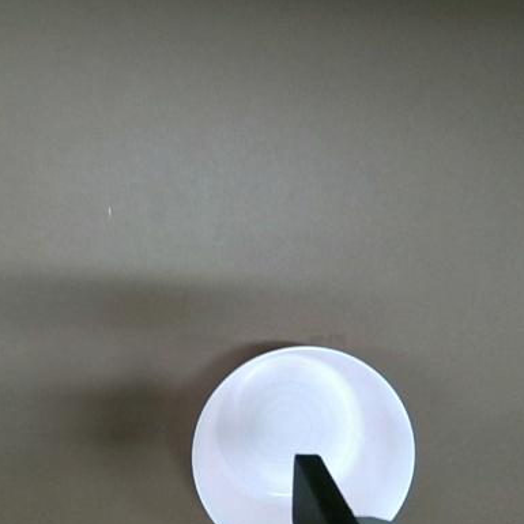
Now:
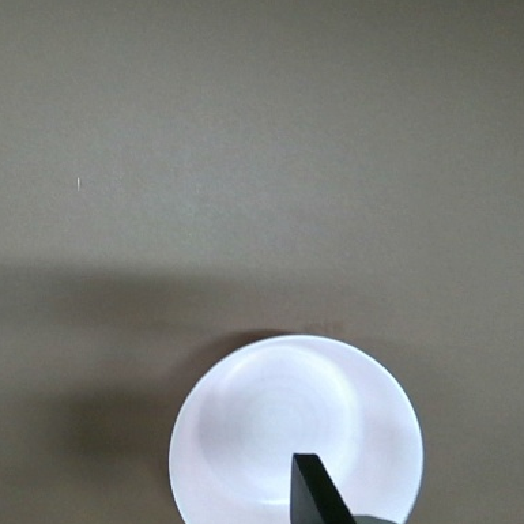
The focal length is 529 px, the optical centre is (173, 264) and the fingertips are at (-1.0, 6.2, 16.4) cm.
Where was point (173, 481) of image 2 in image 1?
[196, 475]
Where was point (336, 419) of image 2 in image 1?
[339, 421]
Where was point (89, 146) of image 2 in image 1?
[118, 179]
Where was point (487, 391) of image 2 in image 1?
[474, 395]
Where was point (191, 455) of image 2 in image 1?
[210, 452]
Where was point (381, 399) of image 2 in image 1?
[379, 404]
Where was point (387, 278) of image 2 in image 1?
[384, 295]
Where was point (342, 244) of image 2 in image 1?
[343, 264]
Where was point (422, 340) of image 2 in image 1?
[416, 351]
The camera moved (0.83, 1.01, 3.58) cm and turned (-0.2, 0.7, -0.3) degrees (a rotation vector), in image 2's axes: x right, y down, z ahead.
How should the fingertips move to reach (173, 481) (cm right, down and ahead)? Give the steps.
Match in image 1: (196, 475)
Lens distortion: small
With the camera's turn undone = (196, 475) rotated by (0.2, -0.7, 0.3) degrees = (188, 473)
Parallax in x = 188 - 173 = 15 px
Pixels from centre = 188 - 173 = 15 px
Depth = (focal length × move right - pixels from centre × move ahead) / parallax = (529 × 0.83 - 15 × 3.58) / 15 = (439.07 - 53.7) / 15 = 385.37 / 15 = 25.7 cm
Right of the camera = (x - centre x) × depth / focal length = (173 - 173) × 25.7 / 529 = 0.0 cm
Down from the camera = (y - centre y) × depth / focal length = (481 - 264) × 25.7 / 529 = 10.5 cm
From the fingertips = (right, down, depth) - fingertips = (0.0, 10.5, 25.7) - (-1.0, 6.2, 16.4) = (1.0, 4.3, 9.3) cm
If I closed now, would that point be between the fingertips? no
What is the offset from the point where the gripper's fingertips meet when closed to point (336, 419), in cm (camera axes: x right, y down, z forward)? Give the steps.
Match in image 1: (339, 421)
Lens distortion: small
With the camera's turn undone = (339, 421) rotated by (0.2, -0.7, 0.3) degrees = (331, 419)
Parallax in x = 331 - 336 = -5 px, too small to triangulate
Depth ≈ 28.7 cm
Right of the camera = (x - centre x) × depth / focal length = (336 - 173) × 28.7 / 529 = 8.8 cm
Down from the camera = (y - centre y) × depth / focal length = (419 - 264) × 28.7 / 529 = 8.4 cm
From the fingertips = (right, down, depth) - fingertips = (8.8, 8.4, 28.7) - (-1.0, 6.2, 16.4) = (9.8, 2.2, 12.3) cm
If I closed now, would that point be between the fingertips? no
